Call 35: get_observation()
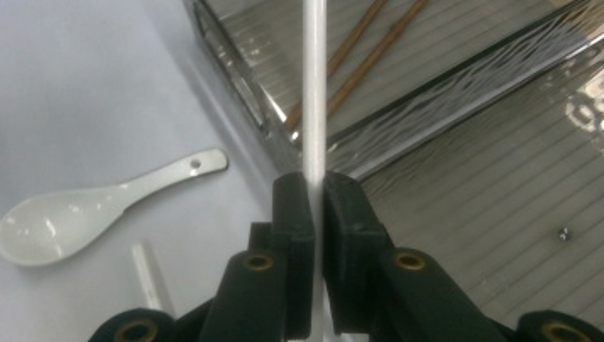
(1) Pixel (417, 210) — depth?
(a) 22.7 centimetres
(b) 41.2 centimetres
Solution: (a) 22.7 centimetres
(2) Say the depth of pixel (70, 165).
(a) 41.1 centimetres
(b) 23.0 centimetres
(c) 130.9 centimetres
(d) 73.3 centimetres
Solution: (b) 23.0 centimetres
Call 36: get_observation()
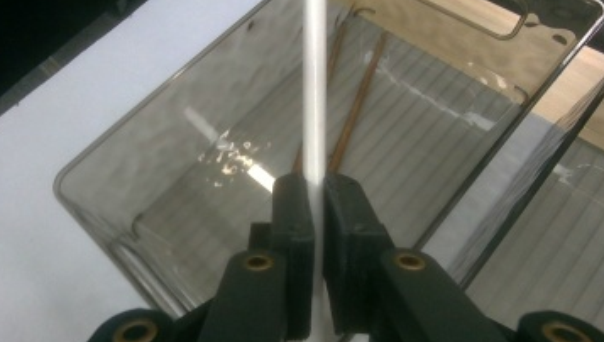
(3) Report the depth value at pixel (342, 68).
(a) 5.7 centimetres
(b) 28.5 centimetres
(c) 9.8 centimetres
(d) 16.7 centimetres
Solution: (b) 28.5 centimetres
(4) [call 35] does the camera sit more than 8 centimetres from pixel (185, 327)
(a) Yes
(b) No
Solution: (b) No
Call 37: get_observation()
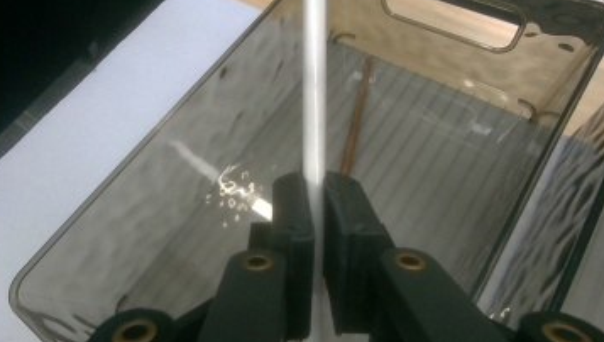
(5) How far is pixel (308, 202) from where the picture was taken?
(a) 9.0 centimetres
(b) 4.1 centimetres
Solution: (a) 9.0 centimetres
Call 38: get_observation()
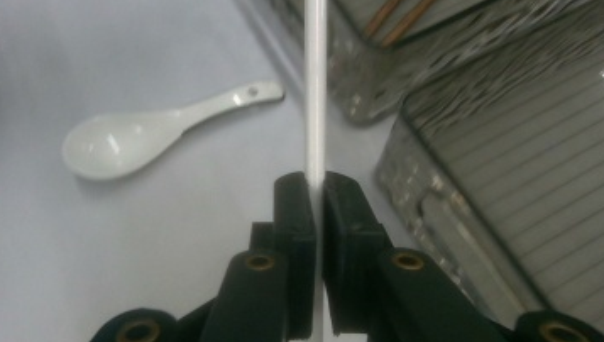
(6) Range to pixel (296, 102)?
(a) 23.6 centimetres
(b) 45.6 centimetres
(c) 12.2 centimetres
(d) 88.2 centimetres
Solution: (a) 23.6 centimetres
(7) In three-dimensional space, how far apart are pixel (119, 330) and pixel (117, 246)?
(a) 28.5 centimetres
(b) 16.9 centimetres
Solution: (b) 16.9 centimetres
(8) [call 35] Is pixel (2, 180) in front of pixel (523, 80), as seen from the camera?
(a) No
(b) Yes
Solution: (b) Yes
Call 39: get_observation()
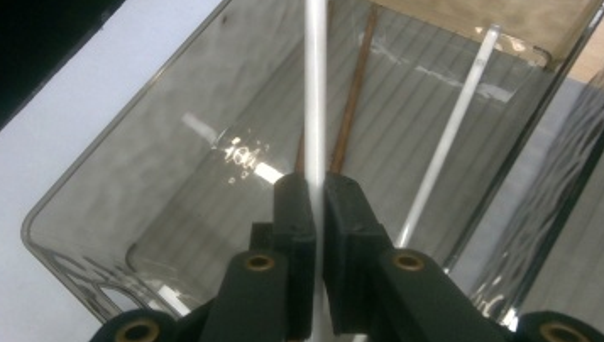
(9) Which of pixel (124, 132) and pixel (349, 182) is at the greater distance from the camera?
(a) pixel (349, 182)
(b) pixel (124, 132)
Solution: (b) pixel (124, 132)
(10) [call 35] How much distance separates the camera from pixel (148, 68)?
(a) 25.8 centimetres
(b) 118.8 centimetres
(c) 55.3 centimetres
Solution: (a) 25.8 centimetres
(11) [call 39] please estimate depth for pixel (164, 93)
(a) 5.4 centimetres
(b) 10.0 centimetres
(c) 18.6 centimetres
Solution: (c) 18.6 centimetres
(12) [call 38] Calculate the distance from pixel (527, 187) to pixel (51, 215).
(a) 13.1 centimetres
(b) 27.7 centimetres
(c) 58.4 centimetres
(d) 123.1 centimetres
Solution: (b) 27.7 centimetres
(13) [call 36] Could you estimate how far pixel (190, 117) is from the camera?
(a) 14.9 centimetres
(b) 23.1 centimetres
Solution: (b) 23.1 centimetres
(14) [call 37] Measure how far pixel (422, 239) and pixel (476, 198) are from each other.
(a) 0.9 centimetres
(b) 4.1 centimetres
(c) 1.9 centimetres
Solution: (b) 4.1 centimetres
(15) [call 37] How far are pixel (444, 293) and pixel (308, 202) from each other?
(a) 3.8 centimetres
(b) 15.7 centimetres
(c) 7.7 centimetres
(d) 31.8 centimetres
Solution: (a) 3.8 centimetres
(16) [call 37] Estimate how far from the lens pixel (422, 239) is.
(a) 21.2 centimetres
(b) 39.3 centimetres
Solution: (a) 21.2 centimetres
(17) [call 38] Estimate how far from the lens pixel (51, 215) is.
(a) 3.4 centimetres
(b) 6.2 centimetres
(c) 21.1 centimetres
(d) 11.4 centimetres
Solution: (c) 21.1 centimetres
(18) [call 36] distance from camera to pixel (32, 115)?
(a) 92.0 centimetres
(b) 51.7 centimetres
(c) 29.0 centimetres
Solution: (c) 29.0 centimetres
